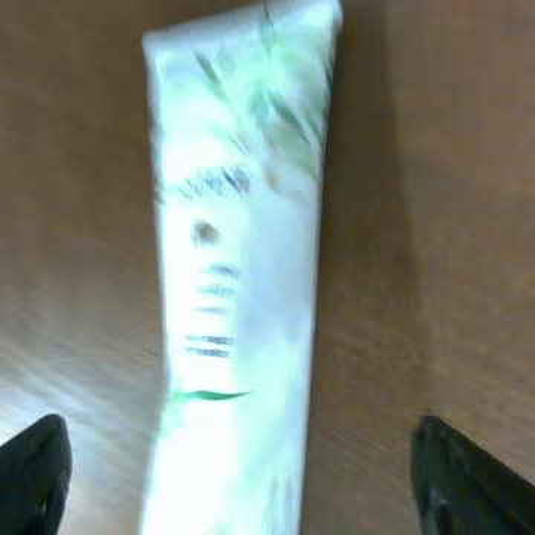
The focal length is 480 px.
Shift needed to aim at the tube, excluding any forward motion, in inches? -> Right: 0.1 inches, up: 2.6 inches
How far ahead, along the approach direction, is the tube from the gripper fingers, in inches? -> 3.7 inches
